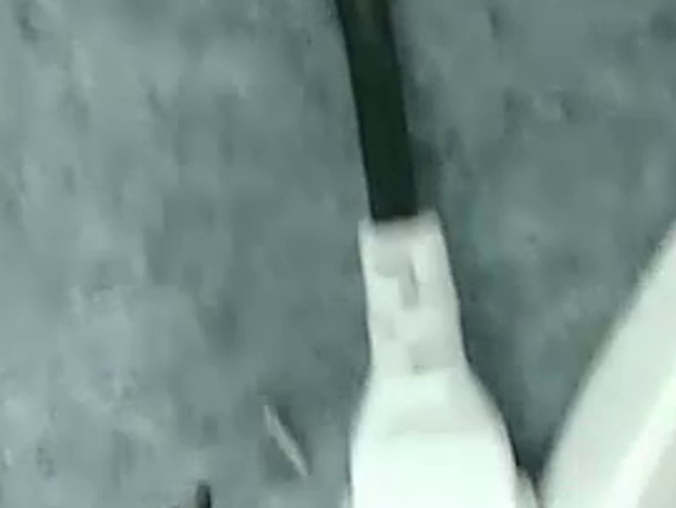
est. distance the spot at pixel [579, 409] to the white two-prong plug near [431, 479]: 0.022 meters
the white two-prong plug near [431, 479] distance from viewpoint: 0.129 meters
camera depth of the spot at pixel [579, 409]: 0.138 meters
